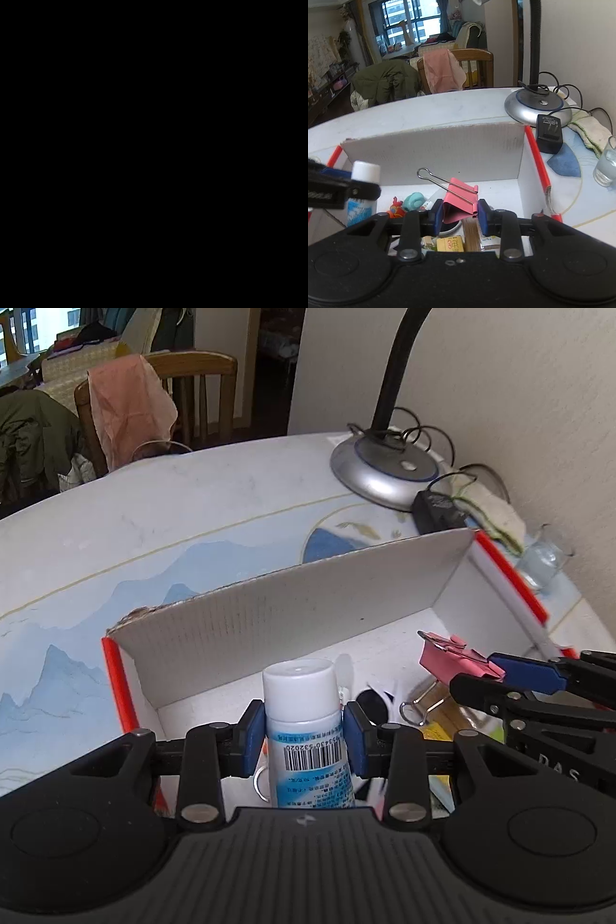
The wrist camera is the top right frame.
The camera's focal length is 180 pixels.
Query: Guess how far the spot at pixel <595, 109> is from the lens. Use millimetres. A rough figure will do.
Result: 414
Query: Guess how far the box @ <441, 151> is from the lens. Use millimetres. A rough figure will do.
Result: 240
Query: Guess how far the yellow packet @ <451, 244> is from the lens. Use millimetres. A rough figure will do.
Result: 182
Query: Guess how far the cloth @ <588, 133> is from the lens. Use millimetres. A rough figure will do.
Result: 313
